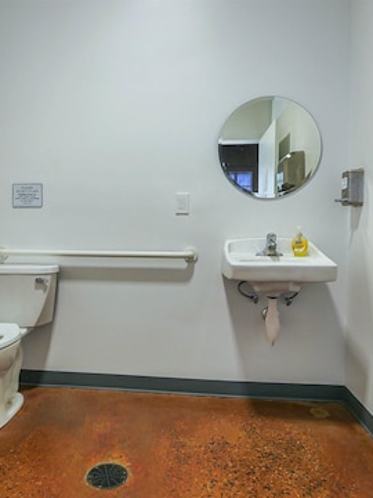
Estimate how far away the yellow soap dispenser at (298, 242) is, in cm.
160.1
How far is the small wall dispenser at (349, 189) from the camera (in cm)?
154.3
